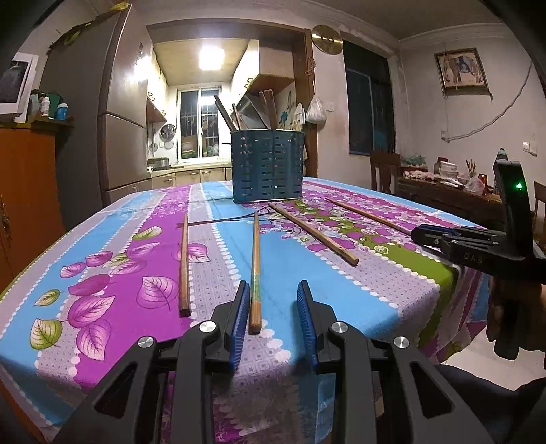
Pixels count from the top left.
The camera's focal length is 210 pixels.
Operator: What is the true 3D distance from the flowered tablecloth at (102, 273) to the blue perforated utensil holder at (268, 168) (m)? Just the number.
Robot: 0.326
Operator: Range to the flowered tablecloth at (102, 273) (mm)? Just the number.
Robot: 149
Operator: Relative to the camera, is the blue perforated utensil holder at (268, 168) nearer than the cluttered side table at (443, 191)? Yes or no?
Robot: Yes
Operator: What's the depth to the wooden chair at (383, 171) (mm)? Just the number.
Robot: 1885
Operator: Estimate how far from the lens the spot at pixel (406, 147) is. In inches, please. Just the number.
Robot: 78.4
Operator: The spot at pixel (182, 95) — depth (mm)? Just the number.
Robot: 2910
